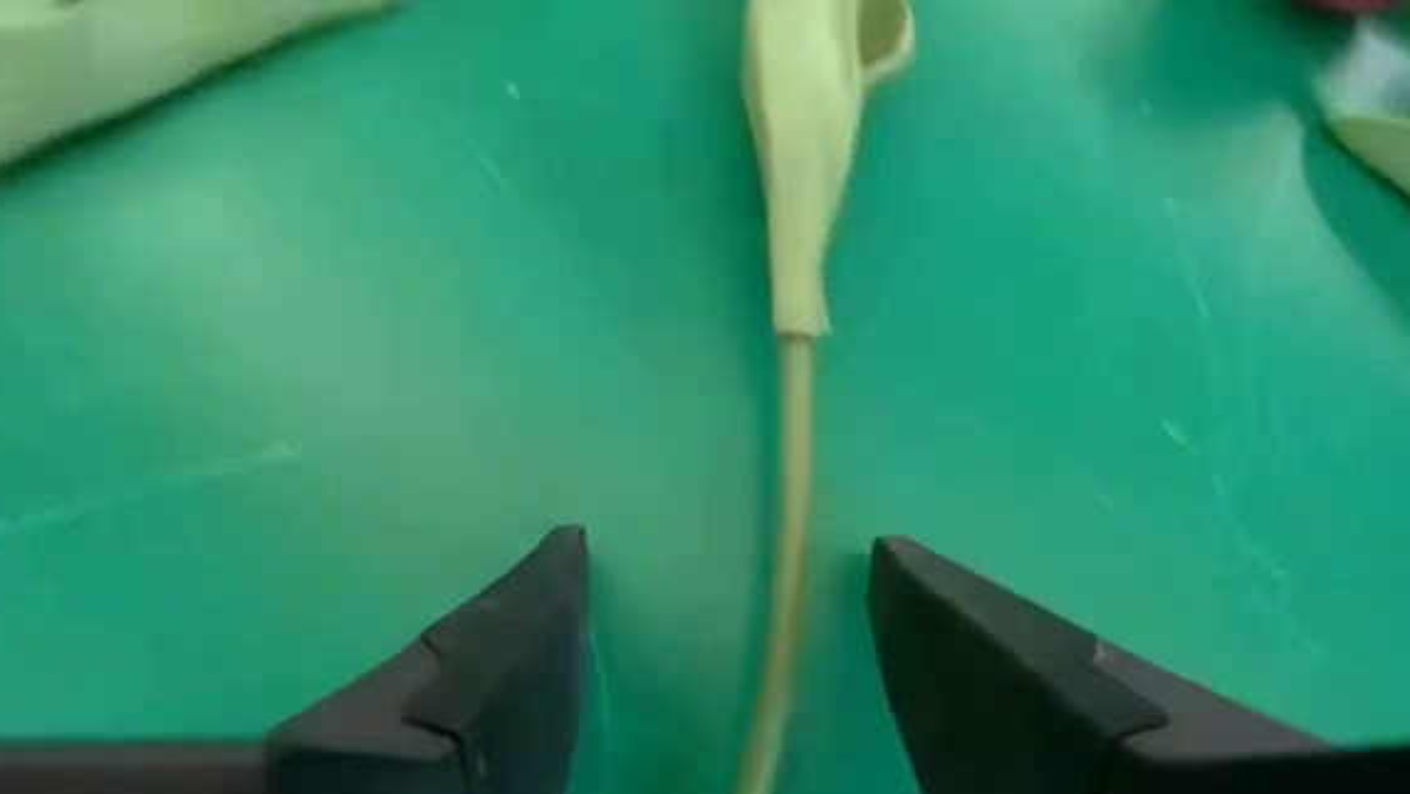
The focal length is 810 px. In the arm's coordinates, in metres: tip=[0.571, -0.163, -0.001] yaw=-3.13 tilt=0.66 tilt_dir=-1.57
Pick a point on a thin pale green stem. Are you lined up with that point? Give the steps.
Thin pale green stem: pixel (792, 525)
Spot straight below the gripper: (732, 575)
Offset right in the picture ≈ 0.007 m
Offset up in the picture ≈ 0.005 m
Picture right, in the arm's axes = (cos(yaw), sin(yaw)) = (cos(-3.13), sin(-3.13)) = (-1.000, -0.012)
Picture up, in the arm's axes = (-sin(yaw), cos(yaw)) = (0.012, -1.000)
Move = offset right × picture right + offset up × picture up = 0.007 × (-1.000, -0.012) + 0.005 × (0.012, -1.000) = (-0.007, -0.005) m
Target = tip + move = (0.571, -0.163) + (-0.007, -0.005) = (0.564, -0.168) m
Length of the move = √((-0.007)² + (-0.005)²) = 0.009 m
Lined up (within 0.02 m)? 0.009 < 0.02, so yes
